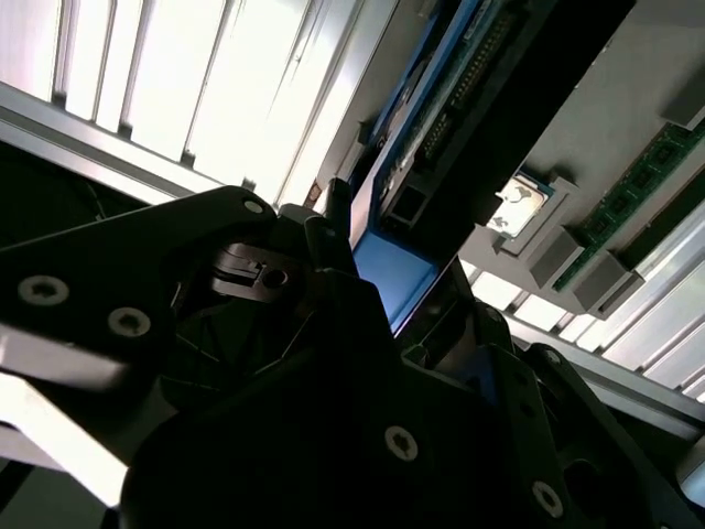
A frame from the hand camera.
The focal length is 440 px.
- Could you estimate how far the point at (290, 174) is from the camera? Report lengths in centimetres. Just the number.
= 26.8
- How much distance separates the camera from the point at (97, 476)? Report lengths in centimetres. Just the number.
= 6.0
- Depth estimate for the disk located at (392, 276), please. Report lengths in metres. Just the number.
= 0.114
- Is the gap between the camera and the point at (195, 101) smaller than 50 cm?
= Yes
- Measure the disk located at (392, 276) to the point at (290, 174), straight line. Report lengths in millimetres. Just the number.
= 171
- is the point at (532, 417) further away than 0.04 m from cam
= Yes
